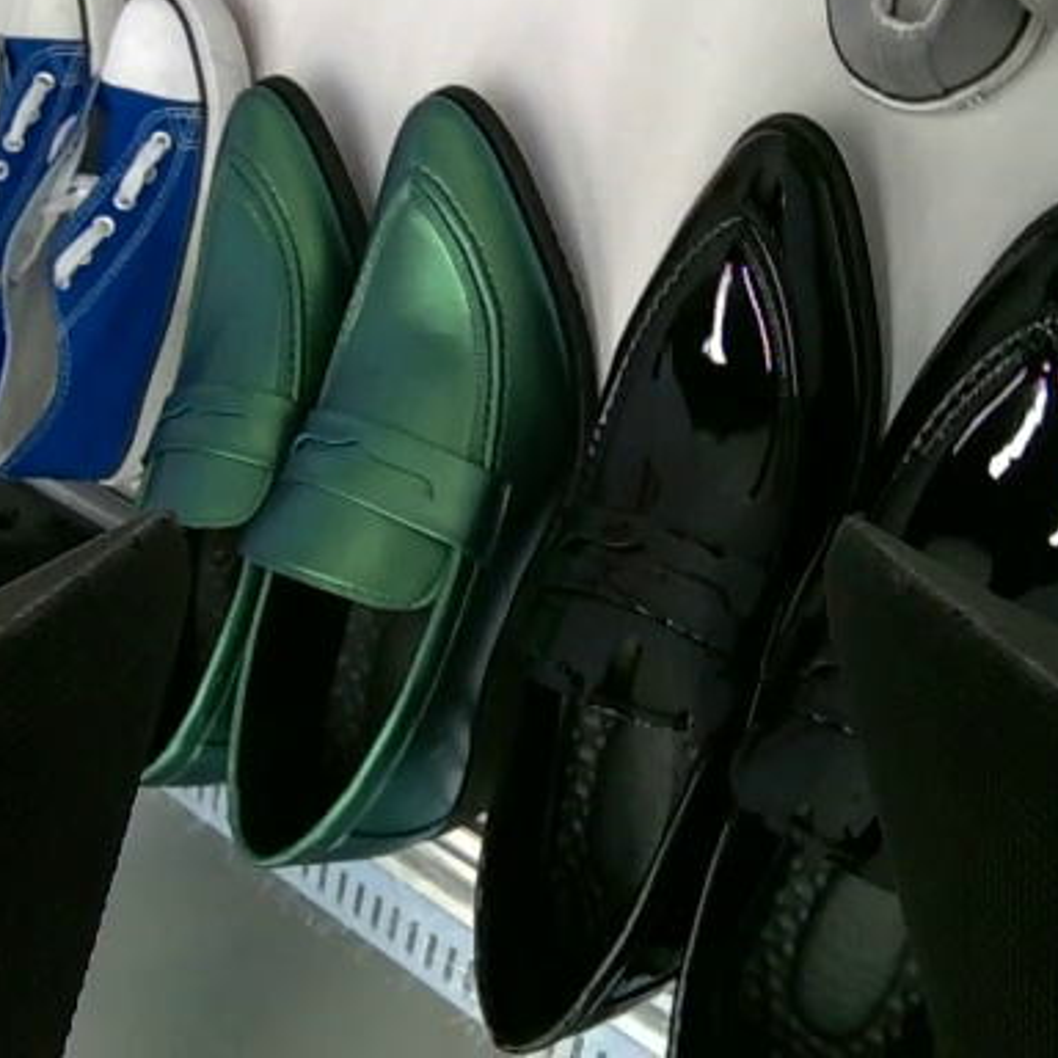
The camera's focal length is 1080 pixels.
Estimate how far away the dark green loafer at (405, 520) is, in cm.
38.9
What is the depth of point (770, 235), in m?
0.333
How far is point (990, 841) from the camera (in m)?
0.094
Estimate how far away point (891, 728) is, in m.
0.118
